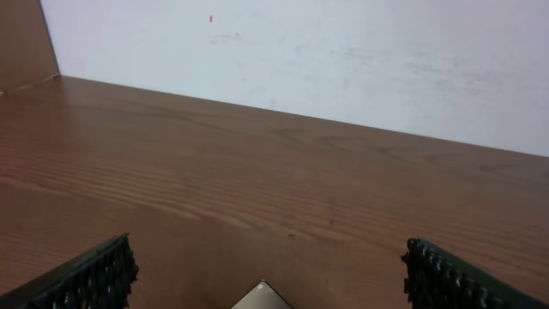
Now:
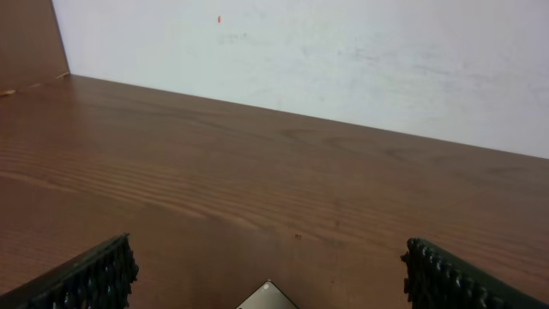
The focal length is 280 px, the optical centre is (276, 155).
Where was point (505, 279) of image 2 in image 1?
[498, 274]
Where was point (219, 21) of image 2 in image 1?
[211, 20]
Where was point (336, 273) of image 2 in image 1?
[331, 272]
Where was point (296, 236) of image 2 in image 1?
[290, 235]
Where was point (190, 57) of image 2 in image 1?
[182, 57]
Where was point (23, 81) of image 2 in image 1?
[11, 82]
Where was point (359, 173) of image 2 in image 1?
[353, 172]
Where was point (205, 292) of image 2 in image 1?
[199, 293]
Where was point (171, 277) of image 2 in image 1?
[164, 279]
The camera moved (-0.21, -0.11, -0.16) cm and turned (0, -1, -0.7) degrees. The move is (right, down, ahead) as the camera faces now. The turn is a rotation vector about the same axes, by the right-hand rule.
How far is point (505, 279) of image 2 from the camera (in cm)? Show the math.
In image 1: (498, 274)
Lens distortion: small
Corrected for the turn = (498, 274) rotated by (0, 1, 0.7) degrees = (505, 278)
Parallax in y = 278 - 279 = -1 px, too small to triangulate
Depth ≈ 30.3 cm
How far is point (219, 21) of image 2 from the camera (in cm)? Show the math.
In image 1: (211, 20)
Lens distortion: small
Corrected for the turn = (211, 20) rotated by (0, 1, 0.7) degrees = (218, 20)
Parallax in x = 218 - 219 = -1 px, too small to triangulate
Depth ≈ 55.2 cm
